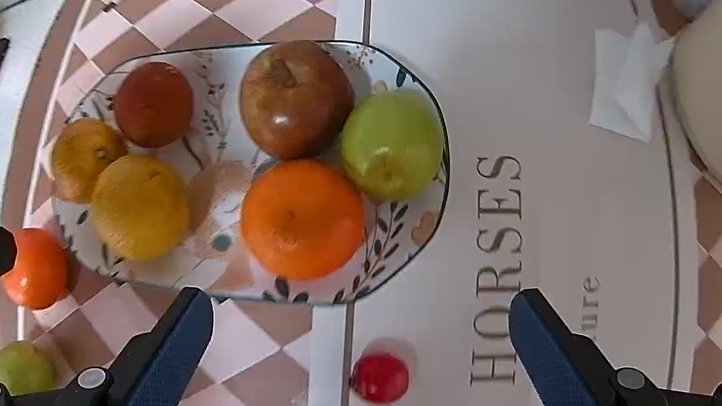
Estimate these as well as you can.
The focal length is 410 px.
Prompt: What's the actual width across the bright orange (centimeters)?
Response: 6.2 cm

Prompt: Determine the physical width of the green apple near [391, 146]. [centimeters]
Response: 4.9 cm

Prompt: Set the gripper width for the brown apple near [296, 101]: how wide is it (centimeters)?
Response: 6.0 cm

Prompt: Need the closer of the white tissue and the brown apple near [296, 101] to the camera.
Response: The brown apple

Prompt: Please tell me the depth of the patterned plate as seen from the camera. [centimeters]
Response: 21.5 cm

